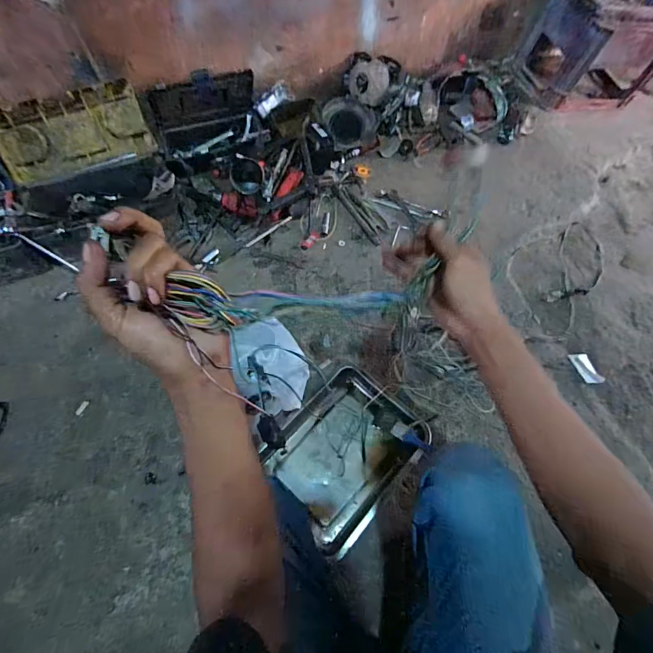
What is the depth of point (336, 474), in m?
0.799
